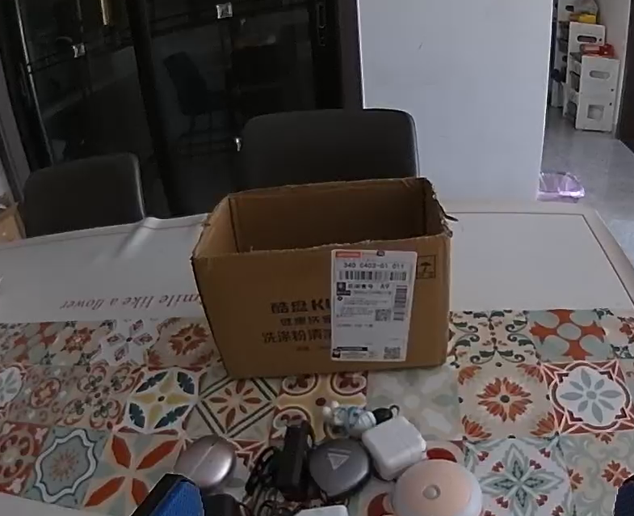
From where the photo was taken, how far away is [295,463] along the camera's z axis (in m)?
0.39

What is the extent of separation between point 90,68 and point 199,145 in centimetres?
59.8

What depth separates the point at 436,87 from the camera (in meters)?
1.51

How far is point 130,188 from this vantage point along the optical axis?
0.97 m

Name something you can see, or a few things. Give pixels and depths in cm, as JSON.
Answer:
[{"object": "open cardboard box", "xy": [324, 284], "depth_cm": 45.3}, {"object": "white cube adapter", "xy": [392, 450], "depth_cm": 38.6}, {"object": "pink round gadget", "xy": [439, 498], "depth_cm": 33.3}, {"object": "silver round case", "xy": [210, 463], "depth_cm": 40.3}]

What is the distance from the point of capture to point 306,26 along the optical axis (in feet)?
5.14

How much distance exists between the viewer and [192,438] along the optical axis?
1.526 feet

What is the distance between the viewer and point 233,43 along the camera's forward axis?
1635mm

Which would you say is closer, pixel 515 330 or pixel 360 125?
pixel 515 330

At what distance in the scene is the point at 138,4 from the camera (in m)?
1.58

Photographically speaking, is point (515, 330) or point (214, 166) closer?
point (515, 330)

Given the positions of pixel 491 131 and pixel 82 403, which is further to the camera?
pixel 491 131

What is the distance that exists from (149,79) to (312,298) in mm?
1584

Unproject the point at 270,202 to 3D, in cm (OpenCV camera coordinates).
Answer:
(-5.5, -6.4, 57.2)

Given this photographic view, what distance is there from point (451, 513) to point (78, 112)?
210.9 cm

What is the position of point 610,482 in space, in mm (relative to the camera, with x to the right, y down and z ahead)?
(249, 189, 341)

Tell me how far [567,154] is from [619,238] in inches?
44.95

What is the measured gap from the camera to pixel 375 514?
0.37 meters
